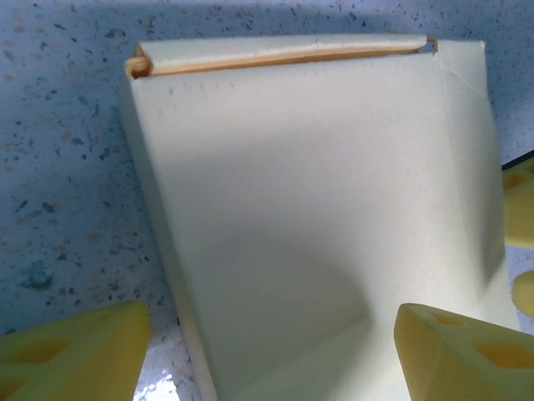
Does the box located at (309, 209) appear on the left or right relative to the tool tip? Answer: Right!
